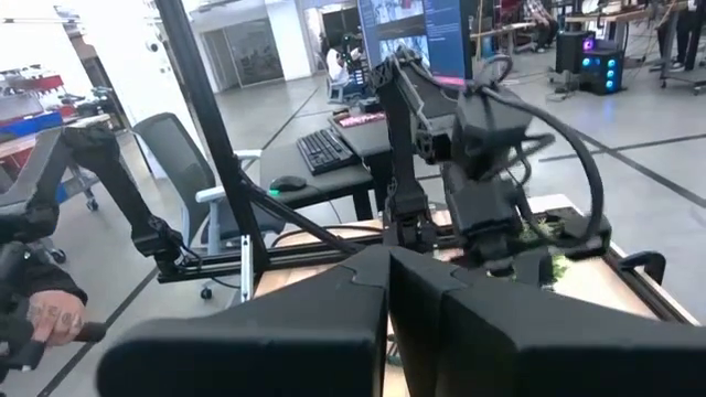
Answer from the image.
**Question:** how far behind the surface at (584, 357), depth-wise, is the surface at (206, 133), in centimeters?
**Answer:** approx. 68.4 centimetres

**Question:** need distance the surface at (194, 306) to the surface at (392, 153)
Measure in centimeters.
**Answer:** approx. 188.0 centimetres

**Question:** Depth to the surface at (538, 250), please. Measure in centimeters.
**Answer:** approx. 31.5 centimetres

